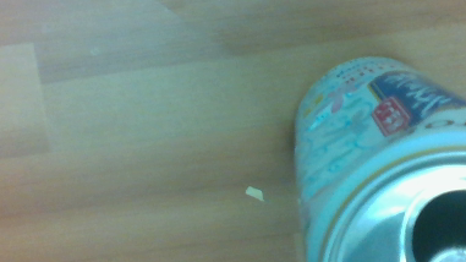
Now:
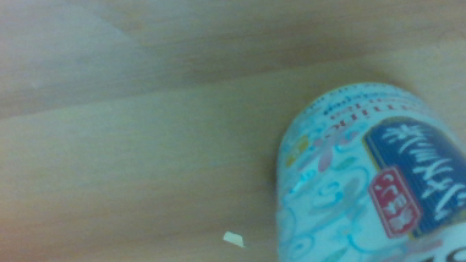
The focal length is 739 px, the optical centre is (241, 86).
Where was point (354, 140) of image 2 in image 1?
[361, 87]
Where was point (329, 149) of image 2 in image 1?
[340, 97]
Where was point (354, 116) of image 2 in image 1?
[361, 74]
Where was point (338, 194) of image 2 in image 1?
[347, 122]
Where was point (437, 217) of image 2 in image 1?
[422, 116]
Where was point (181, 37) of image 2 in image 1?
[218, 15]
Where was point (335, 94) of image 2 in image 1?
[347, 64]
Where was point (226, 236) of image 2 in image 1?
[248, 191]
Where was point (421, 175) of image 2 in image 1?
[412, 96]
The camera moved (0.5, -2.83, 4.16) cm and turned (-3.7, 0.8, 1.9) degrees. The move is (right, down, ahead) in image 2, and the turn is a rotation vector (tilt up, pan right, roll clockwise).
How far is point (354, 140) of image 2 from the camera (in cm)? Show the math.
Same point in image 1: (361, 87)
Lens distortion: small
Without the rotation = (361, 87) rotated by (3.7, -0.8, -1.9) degrees = (350, 35)
Disparity in y = 35 - 140 = -105 px
Pixels from centre = 35 - 86 = -51 px
Depth = (focal length * move down - pixels from centre * move ahead) / disparity = (739 * (-2.83) - (-51) * 4.16) / (-105) = (-2091.37 - (-212.16)) / (-105) = -1879.21 / (-105) = 17.9 cm
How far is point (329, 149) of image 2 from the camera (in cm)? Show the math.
Same point in image 1: (340, 97)
Lens distortion: small
Without the rotation = (340, 97) rotated by (3.7, -0.8, -1.9) degrees = (329, 46)
Disparity in y = 46 - 149 = -103 px
Pixels from centre = 46 - 86 = -40 px
Depth = (focal length * move down - pixels from centre * move ahead) / disparity = (739 * (-2.83) - (-40) * 4.16) / (-103) = (-2091.37 - (-166.4)) / (-103) = -1924.97 / (-103) = 18.7 cm
